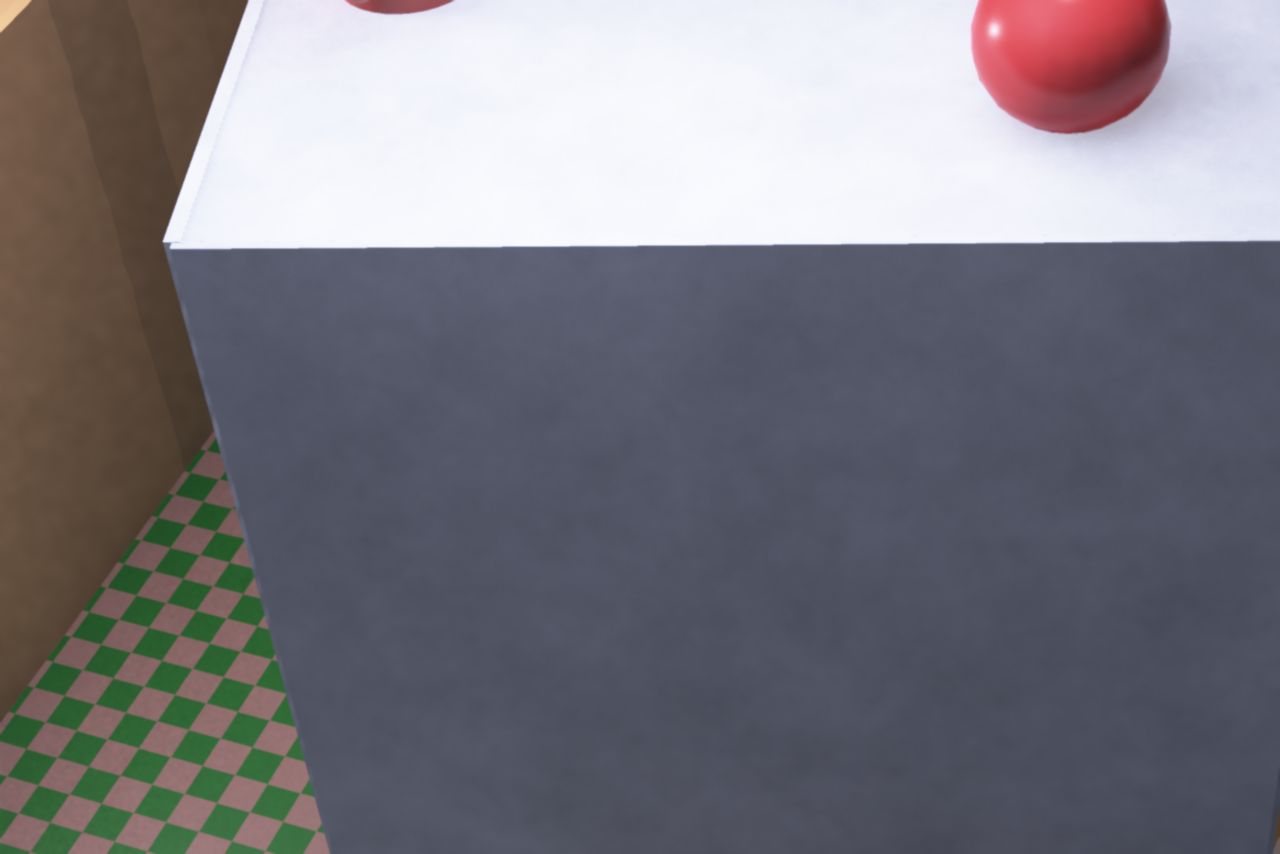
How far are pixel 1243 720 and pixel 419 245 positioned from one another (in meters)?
0.416

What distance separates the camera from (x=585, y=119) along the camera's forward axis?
98.8cm

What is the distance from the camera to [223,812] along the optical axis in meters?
1.416

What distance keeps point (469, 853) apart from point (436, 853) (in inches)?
0.63

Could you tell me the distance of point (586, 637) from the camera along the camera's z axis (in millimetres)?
1082

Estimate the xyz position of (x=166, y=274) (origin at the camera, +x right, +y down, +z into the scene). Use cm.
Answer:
(-29.2, -9.4, 155.2)

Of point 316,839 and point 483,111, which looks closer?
point 483,111

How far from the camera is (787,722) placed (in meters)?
1.108

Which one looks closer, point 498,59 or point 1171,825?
point 498,59

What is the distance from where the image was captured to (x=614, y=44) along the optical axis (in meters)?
1.024

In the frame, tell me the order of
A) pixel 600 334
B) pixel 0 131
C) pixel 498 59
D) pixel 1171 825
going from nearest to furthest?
pixel 600 334
pixel 498 59
pixel 1171 825
pixel 0 131

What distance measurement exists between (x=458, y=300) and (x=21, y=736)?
2.078 ft

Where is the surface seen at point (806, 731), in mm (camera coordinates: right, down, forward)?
(73, 134, 1112)

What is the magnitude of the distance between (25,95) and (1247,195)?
2.379 feet

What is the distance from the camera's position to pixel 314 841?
139.5 centimetres

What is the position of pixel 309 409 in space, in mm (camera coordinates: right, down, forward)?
(-131, -7, 1002)

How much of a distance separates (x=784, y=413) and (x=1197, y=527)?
6.82 inches

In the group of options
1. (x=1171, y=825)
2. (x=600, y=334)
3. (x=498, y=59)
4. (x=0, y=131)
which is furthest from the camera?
(x=0, y=131)

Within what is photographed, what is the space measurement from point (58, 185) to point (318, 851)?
0.401 metres

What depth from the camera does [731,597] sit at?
1.056m

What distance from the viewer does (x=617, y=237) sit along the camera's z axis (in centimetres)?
93.3

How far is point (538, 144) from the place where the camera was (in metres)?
0.979

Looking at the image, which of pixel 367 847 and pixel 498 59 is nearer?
pixel 498 59
